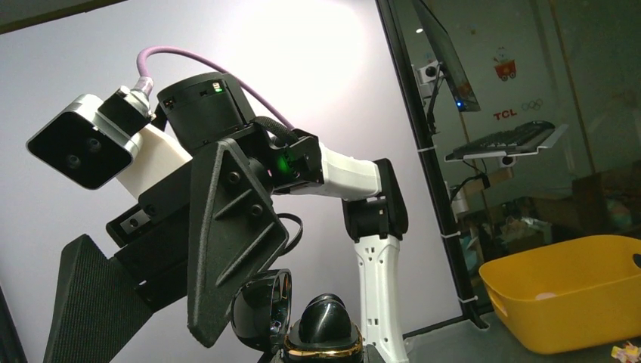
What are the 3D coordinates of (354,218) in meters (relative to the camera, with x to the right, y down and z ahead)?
(0.050, 0.057, 0.534)

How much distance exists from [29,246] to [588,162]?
11.009 ft

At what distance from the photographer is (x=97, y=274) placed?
0.617 ft

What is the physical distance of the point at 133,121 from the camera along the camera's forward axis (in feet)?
0.619

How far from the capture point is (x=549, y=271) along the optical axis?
731 millimetres

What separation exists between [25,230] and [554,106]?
315.2 centimetres

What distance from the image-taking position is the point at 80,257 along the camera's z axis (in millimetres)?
185

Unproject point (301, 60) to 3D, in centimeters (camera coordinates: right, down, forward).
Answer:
(-5.0, -28.0, 74.4)

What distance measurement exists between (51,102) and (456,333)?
1.034 metres

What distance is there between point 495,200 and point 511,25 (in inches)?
55.99

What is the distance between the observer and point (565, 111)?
2.554 m

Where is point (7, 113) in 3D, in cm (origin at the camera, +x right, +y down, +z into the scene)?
(-69.1, -15.3, 71.2)

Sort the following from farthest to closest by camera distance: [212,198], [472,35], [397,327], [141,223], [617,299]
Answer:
[472,35] → [617,299] → [397,327] → [141,223] → [212,198]

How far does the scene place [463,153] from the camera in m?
0.680

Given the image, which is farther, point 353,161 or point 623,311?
point 623,311

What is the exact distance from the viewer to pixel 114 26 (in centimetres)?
72.0

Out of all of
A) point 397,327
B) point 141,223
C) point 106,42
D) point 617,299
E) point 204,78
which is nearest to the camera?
point 141,223

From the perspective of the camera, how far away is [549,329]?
0.562m

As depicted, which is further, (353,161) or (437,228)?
(437,228)

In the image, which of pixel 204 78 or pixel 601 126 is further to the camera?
pixel 601 126

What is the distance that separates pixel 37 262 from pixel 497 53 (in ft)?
9.496

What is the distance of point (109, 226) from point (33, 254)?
729mm

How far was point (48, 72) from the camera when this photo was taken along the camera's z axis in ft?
2.344
